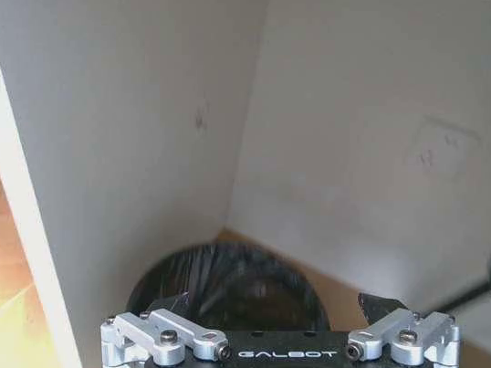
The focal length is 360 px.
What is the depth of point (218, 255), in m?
0.51
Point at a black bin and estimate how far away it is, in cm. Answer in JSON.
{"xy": [230, 284], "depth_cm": 53.1}
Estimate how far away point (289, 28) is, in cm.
60.1
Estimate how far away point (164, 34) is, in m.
0.40
